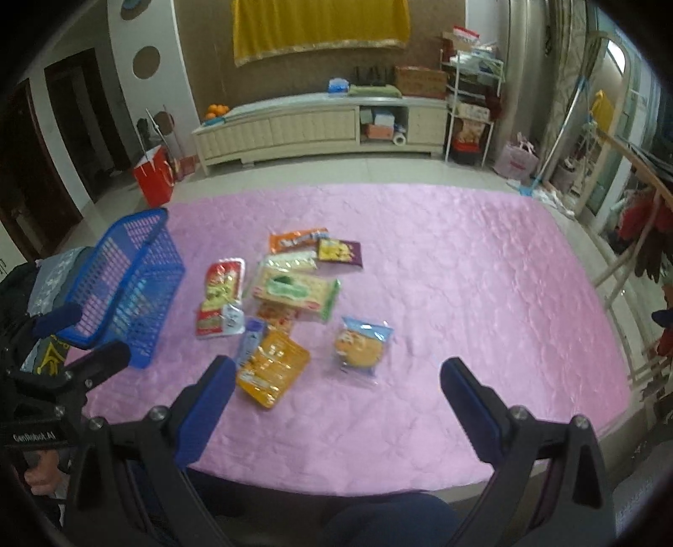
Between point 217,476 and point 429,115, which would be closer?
point 217,476

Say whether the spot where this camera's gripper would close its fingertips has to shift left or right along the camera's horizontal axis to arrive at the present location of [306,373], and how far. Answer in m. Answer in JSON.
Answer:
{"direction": "left", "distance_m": 0.040}

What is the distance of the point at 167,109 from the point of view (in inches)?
53.00

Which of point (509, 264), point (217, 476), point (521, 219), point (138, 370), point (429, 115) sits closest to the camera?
point (217, 476)

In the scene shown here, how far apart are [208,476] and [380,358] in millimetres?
269

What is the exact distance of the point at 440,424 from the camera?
0.252 m

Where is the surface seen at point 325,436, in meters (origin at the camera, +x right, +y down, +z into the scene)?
(-0.014, 0.171, 0.255)

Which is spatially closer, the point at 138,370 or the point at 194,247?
the point at 138,370

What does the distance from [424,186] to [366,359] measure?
17.07 inches

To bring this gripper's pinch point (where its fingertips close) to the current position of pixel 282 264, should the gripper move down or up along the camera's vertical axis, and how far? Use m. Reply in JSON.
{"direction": "up", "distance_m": 0.070}

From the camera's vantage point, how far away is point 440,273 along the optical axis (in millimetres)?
389

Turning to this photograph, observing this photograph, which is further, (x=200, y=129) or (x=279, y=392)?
(x=200, y=129)

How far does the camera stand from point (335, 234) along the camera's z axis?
0.458 m

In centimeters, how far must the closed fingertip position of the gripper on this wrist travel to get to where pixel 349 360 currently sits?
17.8

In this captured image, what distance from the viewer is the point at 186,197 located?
1459 millimetres

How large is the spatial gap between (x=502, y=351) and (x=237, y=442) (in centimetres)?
36.4

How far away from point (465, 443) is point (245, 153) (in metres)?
1.839

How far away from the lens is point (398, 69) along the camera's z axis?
45.53 inches

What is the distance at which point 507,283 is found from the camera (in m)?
0.366

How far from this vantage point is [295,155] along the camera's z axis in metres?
1.554

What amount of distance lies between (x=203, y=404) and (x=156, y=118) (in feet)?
7.738

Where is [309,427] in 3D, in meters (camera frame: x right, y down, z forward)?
(-0.033, 0.163, 0.262)

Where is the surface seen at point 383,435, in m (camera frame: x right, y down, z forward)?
(0.051, 0.169, 0.252)

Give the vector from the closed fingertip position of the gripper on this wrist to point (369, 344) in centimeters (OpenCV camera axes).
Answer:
(3.7, 3.5, 17.3)

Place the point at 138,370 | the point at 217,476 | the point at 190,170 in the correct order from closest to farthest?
the point at 217,476 < the point at 138,370 < the point at 190,170

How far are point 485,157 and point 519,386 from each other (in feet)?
5.704

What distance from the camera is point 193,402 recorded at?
7.2cm
